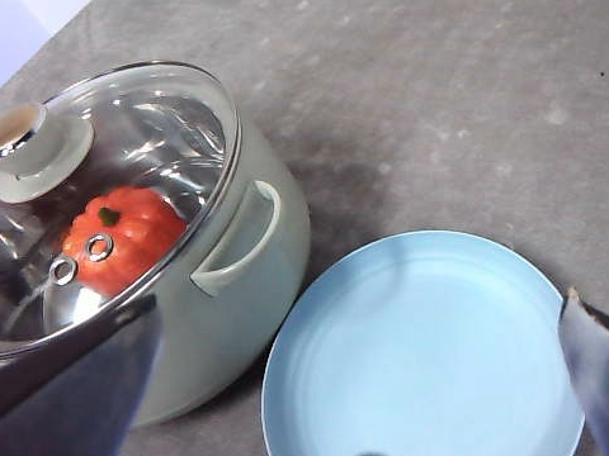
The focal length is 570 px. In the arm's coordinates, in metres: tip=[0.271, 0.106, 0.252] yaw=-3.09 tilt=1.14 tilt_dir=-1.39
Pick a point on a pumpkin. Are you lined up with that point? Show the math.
Pumpkin: pixel (118, 236)
Going straight down, the gripper lands: below the picture
Offset right in the picture: about -0.206 m
Offset up in the picture: about 0.172 m
Picture right, in the arm's axes = (cos(yaw), sin(yaw)) = (cos(-3.09), sin(-3.09)) = (-0.999, -0.052)
Picture up, in the arm's axes = (-sin(yaw), cos(yaw)) = (0.052, -0.999)
Move = offset right * picture right + offset up * picture up = -0.206 * (-0.999, -0.052) + 0.172 * (0.052, -0.999) = (0.215, -0.161) m
New position = tip + move = (0.271, 0.106) + (0.215, -0.161) = (0.486, -0.055) m
Distance to move = sqrt(0.215^2 + (-0.161)^2) = 0.269 m
Lined up (within 0.02 m)? 0.269 >= 0.02, so no
